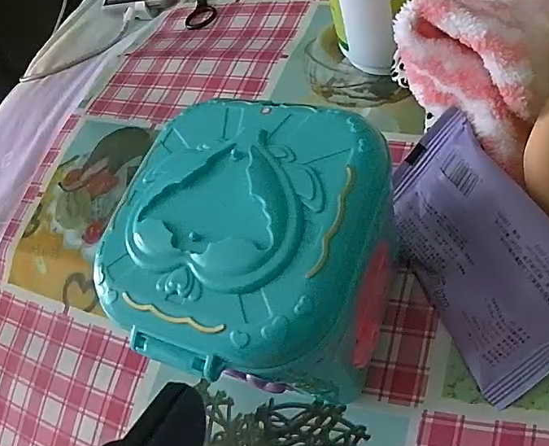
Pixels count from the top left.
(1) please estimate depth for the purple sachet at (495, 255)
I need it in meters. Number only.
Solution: 0.169
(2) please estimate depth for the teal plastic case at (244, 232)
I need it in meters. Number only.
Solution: 0.127
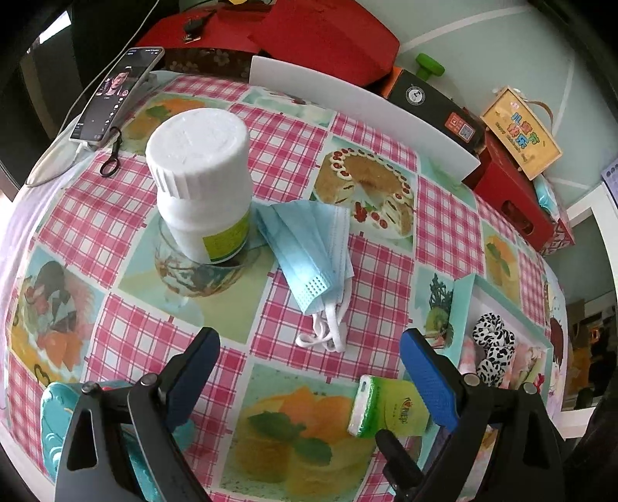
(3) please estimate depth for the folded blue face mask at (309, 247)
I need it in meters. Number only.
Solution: 0.157
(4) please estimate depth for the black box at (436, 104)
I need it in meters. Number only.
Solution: 0.252
